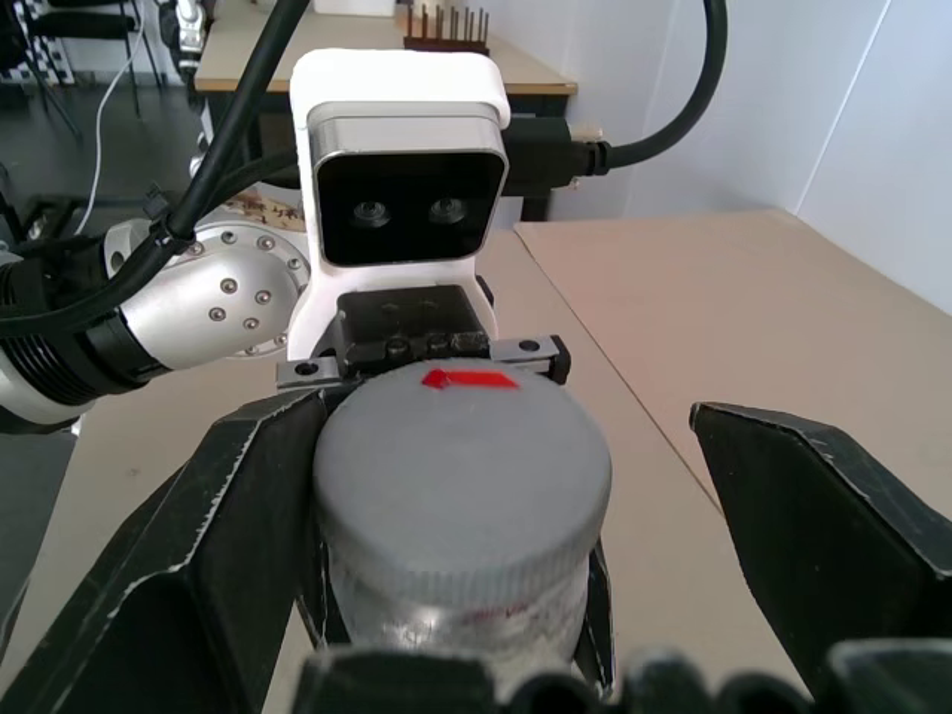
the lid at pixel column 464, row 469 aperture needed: 4 centimeters.
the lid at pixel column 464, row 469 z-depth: 9 centimeters.
